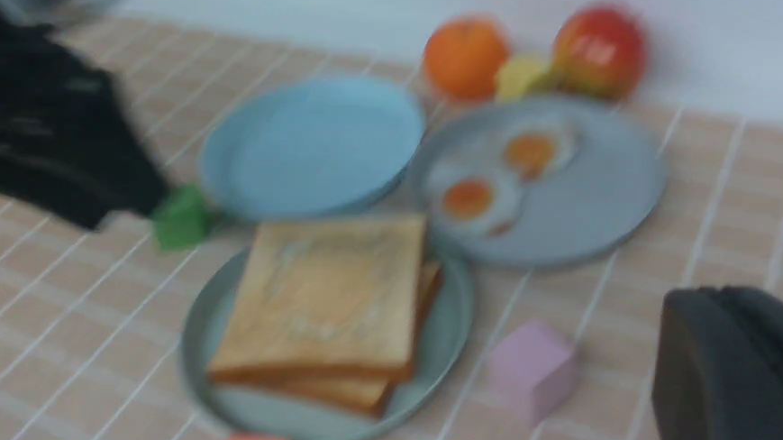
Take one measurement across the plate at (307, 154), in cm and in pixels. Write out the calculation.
True size ≈ 18.7 cm
Edges: (199, 165), (423, 132)
Apparent size = √((423 − 199)² + (165 − 132)²) = 226 px
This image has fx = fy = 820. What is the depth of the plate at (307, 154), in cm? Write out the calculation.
Distance = focal length × true size ÷ apparent size = 820 × 18.7 ÷ 226 = 67.8 cm
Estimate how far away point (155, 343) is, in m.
0.546
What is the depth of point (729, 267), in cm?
53.3
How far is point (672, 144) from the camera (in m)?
0.637
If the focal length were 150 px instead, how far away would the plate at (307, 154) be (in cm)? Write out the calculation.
Distance = focal length × true size ÷ apparent size = 150 × 18.7 ÷ 226 = 12.4 cm
